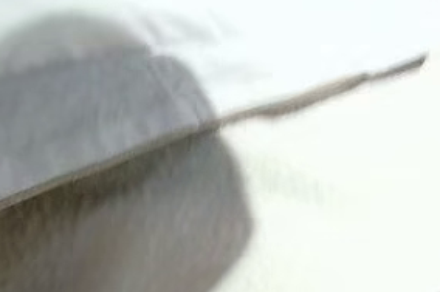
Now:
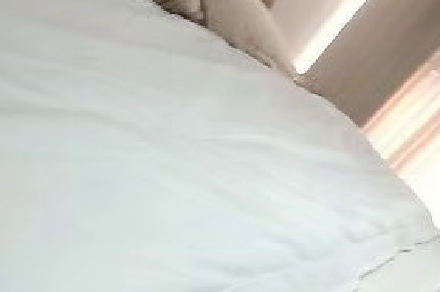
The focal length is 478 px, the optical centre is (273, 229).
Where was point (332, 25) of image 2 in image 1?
out of view
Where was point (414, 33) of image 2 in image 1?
out of view
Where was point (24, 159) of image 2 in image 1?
out of view
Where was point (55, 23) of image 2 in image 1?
out of view
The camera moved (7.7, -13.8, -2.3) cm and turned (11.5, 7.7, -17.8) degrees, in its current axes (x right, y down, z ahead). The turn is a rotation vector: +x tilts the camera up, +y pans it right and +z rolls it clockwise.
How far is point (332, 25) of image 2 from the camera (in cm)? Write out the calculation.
Same point in image 1: out of view, so can't triangulate
Estimated depth ≈ 287.5 cm
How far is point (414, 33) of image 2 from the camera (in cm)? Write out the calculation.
Same point in image 1: out of view, so can't triangulate
Estimated depth ≈ 280.5 cm
